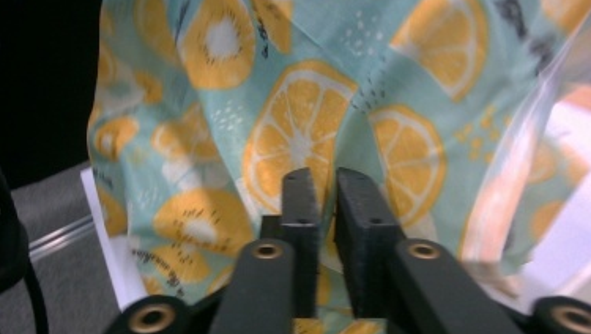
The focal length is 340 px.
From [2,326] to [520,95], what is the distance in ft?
4.497

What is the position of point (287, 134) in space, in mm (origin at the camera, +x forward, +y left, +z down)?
(116, 3, -11)

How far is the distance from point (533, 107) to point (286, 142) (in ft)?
0.244

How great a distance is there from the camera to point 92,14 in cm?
103.9

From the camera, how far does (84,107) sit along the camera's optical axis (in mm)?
1173

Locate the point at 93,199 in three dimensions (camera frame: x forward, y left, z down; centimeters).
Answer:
(35.0, 20.8, 3.3)

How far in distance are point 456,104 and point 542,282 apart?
21.8 cm

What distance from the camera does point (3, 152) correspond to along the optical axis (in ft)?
3.635

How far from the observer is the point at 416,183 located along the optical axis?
0.344ft

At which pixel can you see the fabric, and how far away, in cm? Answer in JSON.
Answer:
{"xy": [300, 134], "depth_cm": 11.3}

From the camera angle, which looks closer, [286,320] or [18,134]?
[286,320]

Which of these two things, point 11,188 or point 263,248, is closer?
point 263,248

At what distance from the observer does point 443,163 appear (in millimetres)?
102

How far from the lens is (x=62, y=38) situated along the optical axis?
102.0cm

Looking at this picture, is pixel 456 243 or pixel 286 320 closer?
pixel 286 320

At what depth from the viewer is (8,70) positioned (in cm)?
98.6

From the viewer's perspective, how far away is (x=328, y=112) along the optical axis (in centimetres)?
10.5

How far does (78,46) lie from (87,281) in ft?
2.423
